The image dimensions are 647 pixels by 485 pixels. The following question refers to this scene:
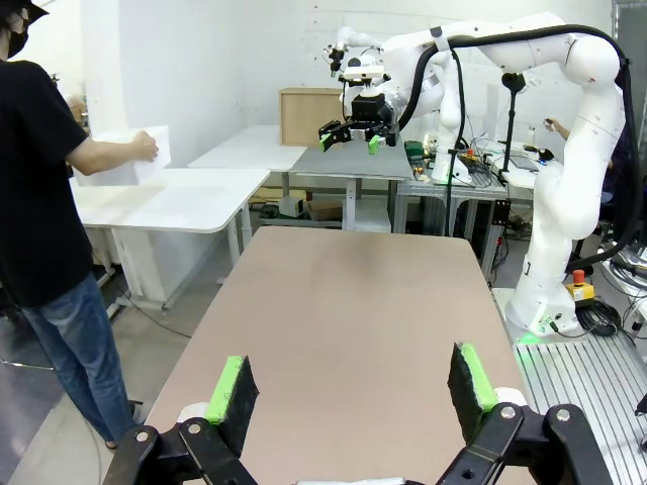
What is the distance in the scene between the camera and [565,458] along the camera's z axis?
0.07 metres

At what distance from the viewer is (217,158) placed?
2190 millimetres

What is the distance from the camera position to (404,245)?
3.149ft

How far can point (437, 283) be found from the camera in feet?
2.65

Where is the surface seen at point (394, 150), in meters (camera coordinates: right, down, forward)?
(0.456, -0.648, 2.309)

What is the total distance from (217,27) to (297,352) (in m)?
2.85

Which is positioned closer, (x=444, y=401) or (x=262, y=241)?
(x=444, y=401)

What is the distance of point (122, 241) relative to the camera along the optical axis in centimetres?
198.2

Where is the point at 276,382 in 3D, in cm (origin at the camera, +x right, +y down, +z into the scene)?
(-7.9, 21.6, 56.4)

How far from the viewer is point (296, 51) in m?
3.28

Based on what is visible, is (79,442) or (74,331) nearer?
(74,331)

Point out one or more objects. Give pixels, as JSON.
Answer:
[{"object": "basket", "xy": [121, 175]}]

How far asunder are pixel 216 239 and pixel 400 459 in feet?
8.80

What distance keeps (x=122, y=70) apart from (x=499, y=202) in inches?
86.03

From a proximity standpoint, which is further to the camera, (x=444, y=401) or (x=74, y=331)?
(x=74, y=331)

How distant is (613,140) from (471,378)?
2.574ft

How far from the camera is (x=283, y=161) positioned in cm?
206.0

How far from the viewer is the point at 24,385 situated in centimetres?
146.3
